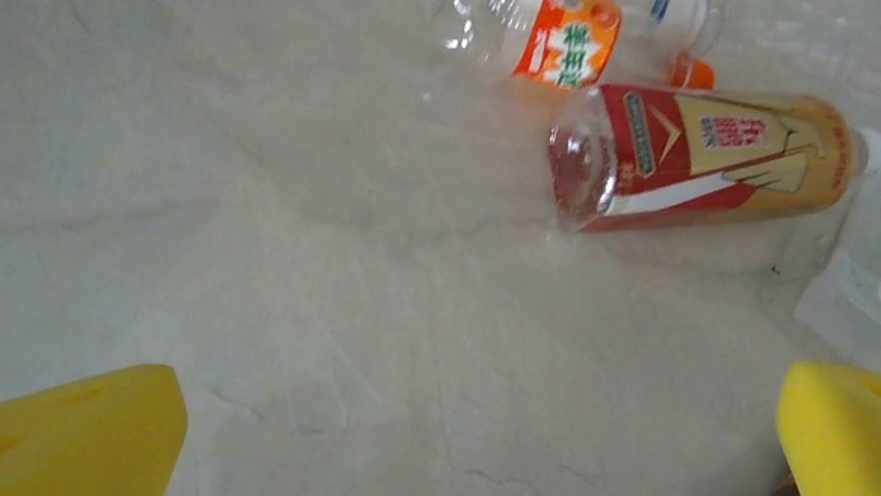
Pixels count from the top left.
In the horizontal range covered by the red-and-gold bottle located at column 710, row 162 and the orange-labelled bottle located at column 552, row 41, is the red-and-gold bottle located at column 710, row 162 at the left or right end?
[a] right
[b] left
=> [a]
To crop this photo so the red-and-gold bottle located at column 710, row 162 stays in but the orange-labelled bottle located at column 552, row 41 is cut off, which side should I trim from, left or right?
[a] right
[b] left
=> [b]
